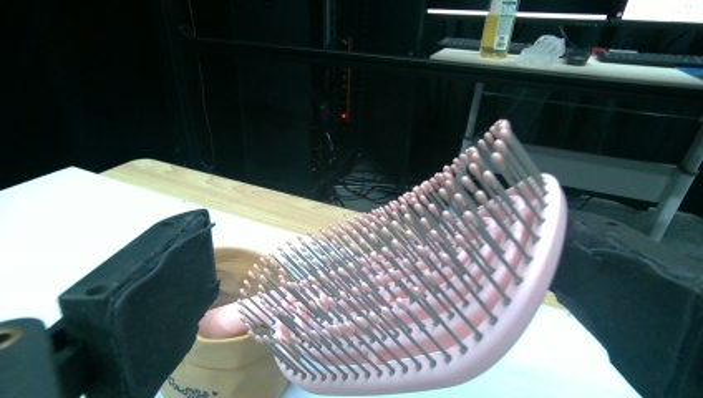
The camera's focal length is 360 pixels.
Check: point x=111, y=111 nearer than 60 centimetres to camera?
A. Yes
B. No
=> B
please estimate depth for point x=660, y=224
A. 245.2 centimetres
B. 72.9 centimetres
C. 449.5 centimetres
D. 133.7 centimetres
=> D
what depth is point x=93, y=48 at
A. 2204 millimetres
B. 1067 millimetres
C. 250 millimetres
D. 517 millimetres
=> B
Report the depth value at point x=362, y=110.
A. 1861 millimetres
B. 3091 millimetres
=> A
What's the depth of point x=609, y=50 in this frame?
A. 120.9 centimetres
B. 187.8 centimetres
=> A
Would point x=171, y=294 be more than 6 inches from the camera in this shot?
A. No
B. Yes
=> A
